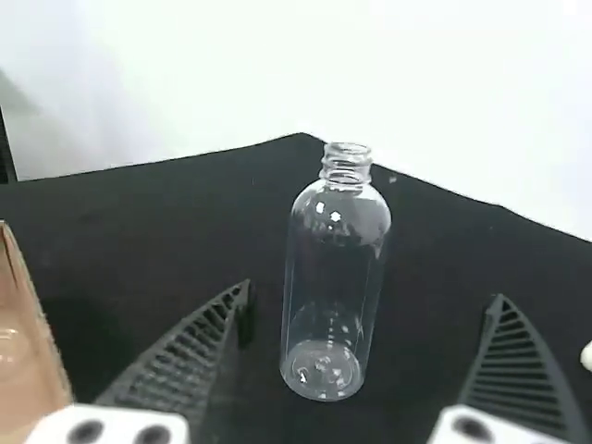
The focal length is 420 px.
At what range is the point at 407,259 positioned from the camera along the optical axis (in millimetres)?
267

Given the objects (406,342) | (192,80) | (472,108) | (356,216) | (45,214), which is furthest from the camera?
(192,80)

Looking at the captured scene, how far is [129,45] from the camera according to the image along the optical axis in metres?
0.817

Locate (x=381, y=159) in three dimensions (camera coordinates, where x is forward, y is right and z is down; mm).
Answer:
(533, 115, -74)

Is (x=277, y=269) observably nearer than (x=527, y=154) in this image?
Yes

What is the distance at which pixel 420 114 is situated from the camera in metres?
0.475

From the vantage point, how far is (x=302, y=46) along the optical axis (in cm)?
54.9

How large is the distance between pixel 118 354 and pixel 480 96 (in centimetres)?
40.3

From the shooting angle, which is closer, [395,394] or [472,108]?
[395,394]

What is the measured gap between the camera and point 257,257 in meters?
0.266

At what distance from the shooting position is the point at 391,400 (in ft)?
0.587

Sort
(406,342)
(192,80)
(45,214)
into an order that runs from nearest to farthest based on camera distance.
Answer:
(406,342)
(45,214)
(192,80)

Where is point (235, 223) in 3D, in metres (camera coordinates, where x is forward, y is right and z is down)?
(0.301, -0.040, 0.004)

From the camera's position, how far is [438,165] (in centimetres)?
48.1

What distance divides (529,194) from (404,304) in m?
0.275

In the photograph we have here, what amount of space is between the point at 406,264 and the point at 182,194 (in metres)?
0.184

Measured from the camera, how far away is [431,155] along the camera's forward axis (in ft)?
1.585

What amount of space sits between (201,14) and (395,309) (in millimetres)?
593

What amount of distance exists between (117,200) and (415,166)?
337mm

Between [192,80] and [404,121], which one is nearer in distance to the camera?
[404,121]

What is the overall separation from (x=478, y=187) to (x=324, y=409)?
14.15 inches

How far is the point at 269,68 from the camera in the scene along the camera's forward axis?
1.986 ft

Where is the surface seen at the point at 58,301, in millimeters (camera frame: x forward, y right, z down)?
(230, -127, 45)
